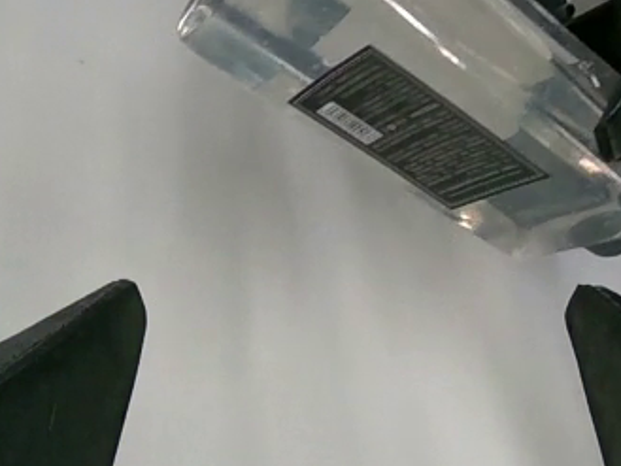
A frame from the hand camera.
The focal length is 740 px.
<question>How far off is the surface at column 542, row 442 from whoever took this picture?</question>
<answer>Roughly 0.550m.</answer>
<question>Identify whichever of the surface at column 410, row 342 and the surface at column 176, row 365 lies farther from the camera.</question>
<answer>The surface at column 410, row 342.</answer>
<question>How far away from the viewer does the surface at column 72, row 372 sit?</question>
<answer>Roughly 0.118m.</answer>
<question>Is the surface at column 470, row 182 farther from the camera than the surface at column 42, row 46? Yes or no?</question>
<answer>No.</answer>
